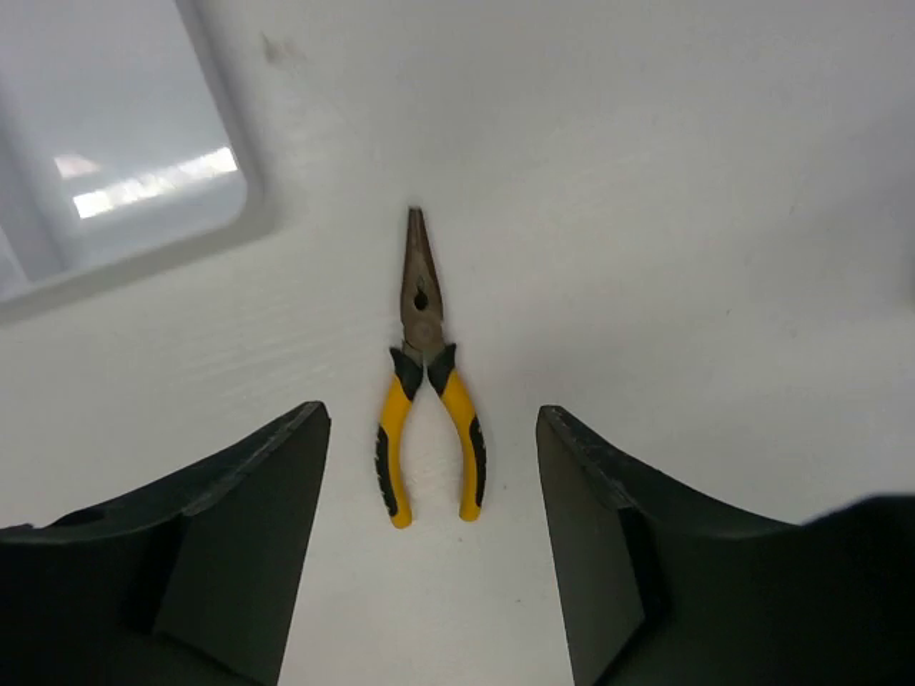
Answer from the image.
For the fingers to line up with the yellow pliers located at x=421, y=293, the hand should shift 1.0 centimeters left.
Measured from the camera, the yellow pliers located at x=421, y=293 is 27.4 centimeters away.
